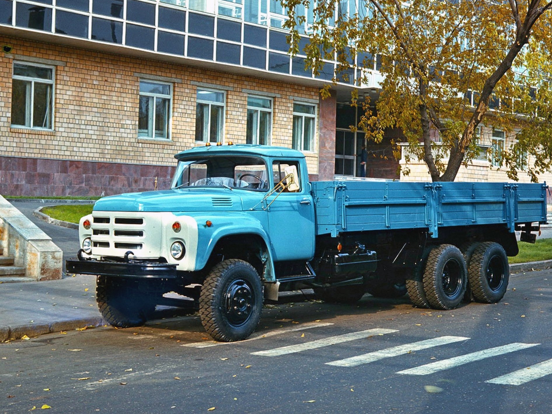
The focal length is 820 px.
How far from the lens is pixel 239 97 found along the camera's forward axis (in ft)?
101

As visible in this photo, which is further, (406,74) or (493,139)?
(493,139)

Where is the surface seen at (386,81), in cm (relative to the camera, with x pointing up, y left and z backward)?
(266, -234, -1746)

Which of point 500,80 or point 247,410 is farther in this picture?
point 500,80

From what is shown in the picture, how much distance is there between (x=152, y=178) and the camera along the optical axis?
28.1 meters

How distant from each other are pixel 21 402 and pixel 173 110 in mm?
22766

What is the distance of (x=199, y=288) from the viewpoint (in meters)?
9.62

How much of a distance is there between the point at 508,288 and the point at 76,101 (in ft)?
51.5

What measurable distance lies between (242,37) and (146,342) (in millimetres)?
21031

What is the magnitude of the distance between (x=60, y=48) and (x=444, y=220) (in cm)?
1658

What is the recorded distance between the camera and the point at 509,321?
1122 cm

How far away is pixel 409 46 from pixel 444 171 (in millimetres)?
3118

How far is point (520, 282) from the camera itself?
16.5m

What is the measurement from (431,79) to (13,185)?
13205 millimetres

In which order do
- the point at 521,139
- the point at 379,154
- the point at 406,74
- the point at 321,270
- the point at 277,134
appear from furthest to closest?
1. the point at 379,154
2. the point at 277,134
3. the point at 521,139
4. the point at 406,74
5. the point at 321,270

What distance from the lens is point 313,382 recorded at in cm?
733

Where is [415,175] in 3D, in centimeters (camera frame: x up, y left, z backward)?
(137, -616, -3624)

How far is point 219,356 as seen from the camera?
8546 mm

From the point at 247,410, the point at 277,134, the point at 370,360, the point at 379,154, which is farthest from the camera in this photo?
the point at 379,154

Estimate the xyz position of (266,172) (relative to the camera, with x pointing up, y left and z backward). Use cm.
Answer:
(44, 12, -1041)

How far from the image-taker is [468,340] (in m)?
9.66

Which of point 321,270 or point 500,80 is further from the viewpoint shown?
point 500,80

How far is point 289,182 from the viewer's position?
10464 mm
